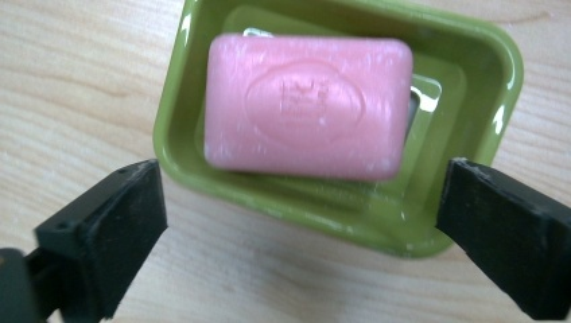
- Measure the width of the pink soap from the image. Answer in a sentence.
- The width across the pink soap works out to 1.9 inches.
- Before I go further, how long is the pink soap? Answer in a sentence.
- Measured along its longest side, the pink soap is about 2.9 inches.
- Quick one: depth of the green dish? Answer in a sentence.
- The z-distance from the camera to the green dish is 3.9 inches.
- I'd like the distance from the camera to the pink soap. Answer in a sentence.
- From the viewpoint of this photo, the pink soap is 4.0 inches away.
